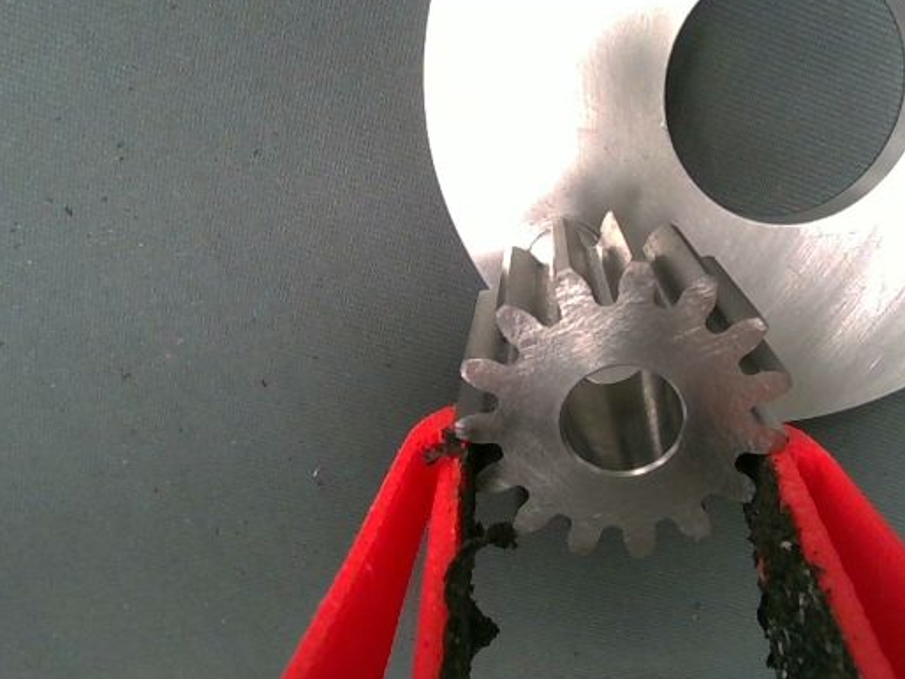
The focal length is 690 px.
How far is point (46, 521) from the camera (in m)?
0.153
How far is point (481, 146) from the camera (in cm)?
13.2
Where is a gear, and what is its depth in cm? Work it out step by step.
Pixel: (608, 431)
Edge pixels: (463, 375), (779, 395)
Size in the image = √((779 − 463)² + (395 − 375)²) = 317 px
Real size ≈ 3.8 cm
Depth = focal length × real size / size in the image = 690 × 3.8 / 317 = 8.3 cm
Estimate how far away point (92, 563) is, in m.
0.157
